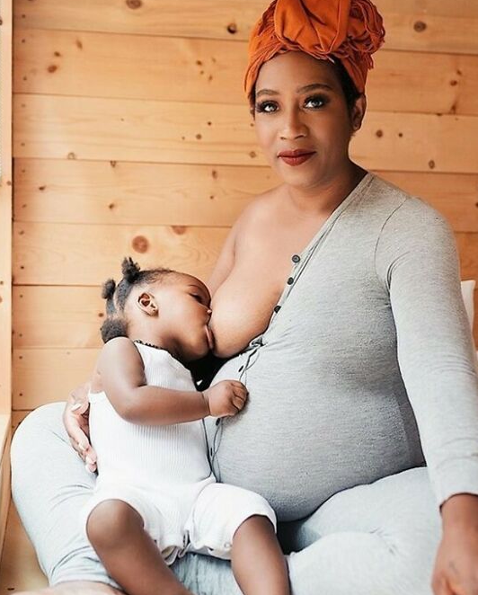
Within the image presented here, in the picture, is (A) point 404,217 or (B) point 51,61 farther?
(B) point 51,61

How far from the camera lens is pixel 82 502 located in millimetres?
1417

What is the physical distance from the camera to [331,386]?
1.35 m

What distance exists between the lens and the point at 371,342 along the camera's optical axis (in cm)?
134

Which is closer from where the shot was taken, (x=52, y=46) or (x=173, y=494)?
(x=173, y=494)

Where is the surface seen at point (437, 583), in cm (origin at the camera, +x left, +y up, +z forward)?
(-21, -30, 93)

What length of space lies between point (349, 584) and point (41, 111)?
4.60ft

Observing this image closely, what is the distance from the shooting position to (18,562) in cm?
156

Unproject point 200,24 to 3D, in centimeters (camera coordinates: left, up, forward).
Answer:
(9, 66, 217)

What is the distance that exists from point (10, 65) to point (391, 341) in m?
1.20

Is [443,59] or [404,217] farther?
[443,59]

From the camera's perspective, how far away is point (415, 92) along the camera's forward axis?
228cm

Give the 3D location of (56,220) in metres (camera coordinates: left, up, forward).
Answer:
(0.43, 0.18, 2.13)

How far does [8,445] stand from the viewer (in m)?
2.03

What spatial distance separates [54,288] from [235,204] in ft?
1.59

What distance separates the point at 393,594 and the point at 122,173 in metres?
1.33

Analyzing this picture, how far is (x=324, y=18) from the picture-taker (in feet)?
4.63

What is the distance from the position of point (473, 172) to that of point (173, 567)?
1403mm

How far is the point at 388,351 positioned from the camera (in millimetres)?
1354

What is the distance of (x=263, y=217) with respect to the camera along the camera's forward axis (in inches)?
64.1

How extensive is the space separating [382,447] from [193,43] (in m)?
1.23
